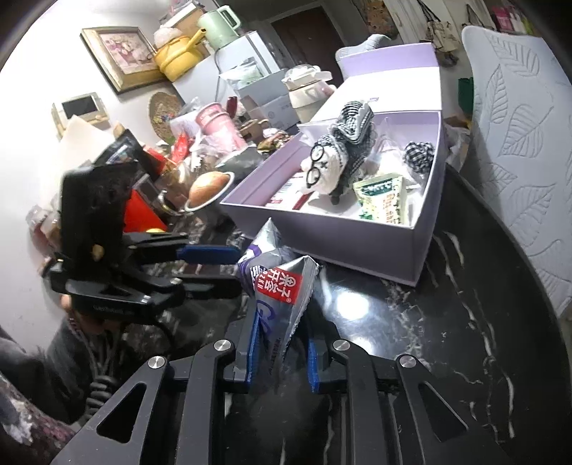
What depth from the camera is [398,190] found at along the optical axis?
175 millimetres

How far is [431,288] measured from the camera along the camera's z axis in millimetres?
132

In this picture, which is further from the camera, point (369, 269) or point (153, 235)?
point (153, 235)

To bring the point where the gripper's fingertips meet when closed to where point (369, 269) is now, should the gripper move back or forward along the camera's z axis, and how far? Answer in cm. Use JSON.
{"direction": "forward", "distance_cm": 3.6}

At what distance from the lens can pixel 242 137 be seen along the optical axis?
54.8cm

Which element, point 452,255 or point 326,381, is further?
point 452,255

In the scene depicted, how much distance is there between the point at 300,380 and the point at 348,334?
0.047 metres

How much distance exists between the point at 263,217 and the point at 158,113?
729mm

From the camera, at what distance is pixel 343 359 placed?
2.83 inches

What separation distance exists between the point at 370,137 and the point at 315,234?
151 mm

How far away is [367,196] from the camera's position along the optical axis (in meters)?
0.198

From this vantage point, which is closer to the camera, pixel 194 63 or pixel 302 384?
pixel 302 384

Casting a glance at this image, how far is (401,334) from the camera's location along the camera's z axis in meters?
0.123

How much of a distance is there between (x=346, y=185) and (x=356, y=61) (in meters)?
0.376

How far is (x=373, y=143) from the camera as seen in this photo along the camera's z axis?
0.759 feet

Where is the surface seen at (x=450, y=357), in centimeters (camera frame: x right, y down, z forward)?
(10.5, 7.1, 9.4)

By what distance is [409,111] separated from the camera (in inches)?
8.50

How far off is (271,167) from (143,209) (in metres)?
0.308

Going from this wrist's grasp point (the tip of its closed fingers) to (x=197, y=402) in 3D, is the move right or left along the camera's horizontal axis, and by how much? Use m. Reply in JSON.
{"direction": "left", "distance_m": 0.026}

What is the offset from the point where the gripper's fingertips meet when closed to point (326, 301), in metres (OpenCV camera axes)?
(0.035, 0.009, 0.041)

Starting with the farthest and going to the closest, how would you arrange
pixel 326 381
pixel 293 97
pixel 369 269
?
1. pixel 293 97
2. pixel 369 269
3. pixel 326 381

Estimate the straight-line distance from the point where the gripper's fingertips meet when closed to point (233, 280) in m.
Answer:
0.044

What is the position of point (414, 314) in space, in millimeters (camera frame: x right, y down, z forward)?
(92, 49, 127)

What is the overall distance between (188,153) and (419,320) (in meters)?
0.611

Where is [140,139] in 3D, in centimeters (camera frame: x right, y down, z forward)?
(-58.3, -43.2, 69.4)

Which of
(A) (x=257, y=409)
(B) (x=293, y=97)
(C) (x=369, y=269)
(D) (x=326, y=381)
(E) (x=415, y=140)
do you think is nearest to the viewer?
(D) (x=326, y=381)

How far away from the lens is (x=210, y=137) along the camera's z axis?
0.443 m
